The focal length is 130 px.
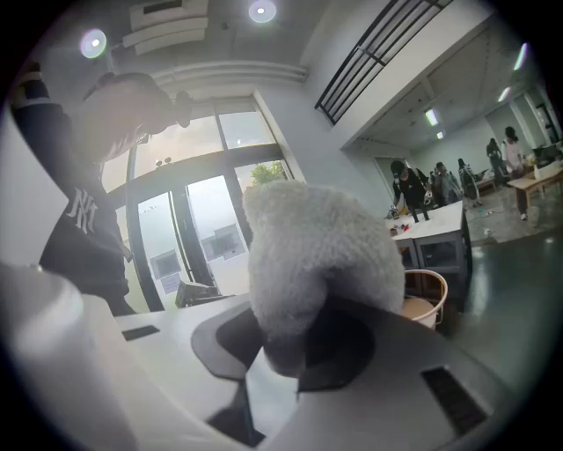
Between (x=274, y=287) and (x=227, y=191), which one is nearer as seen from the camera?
(x=274, y=287)

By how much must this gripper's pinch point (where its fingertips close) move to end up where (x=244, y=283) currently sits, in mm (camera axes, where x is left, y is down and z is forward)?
(544, 755, 1633)

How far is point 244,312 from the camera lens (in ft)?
0.229

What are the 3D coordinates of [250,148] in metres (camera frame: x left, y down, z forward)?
(0.587, -1.325, 2.074)

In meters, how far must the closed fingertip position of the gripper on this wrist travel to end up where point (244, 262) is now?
1.828

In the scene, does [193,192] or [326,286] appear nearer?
[326,286]

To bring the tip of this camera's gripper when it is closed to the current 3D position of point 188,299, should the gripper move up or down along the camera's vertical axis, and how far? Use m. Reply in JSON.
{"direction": "down", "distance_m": 0.101}

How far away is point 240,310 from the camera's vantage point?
0.231 feet

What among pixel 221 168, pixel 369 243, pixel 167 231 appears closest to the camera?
pixel 369 243

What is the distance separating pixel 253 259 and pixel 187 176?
2.245m

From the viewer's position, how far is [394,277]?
6.5cm

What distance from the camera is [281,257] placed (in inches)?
2.73

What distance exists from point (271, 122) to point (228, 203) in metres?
1.585

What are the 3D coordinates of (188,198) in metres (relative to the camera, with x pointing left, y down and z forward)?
(1.348, -0.377, 1.627)

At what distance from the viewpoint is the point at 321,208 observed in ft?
0.237

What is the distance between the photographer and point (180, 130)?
1.651 m

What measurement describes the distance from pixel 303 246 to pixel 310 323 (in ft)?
0.158

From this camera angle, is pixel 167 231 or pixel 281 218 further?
pixel 167 231

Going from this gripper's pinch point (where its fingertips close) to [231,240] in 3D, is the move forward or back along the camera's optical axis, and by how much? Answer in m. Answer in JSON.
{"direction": "forward", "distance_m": 1.675}

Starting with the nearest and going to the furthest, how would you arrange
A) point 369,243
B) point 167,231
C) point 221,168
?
1. point 369,243
2. point 167,231
3. point 221,168

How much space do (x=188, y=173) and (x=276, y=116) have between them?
5.604 ft

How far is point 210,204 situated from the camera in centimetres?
174.9

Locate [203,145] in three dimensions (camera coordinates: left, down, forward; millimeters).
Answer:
(1324, -1306, 1802)

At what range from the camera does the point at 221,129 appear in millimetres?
1903

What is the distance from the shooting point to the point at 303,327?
0.068 metres

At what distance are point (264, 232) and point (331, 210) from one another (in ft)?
0.129

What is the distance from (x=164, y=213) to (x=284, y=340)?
2.147m
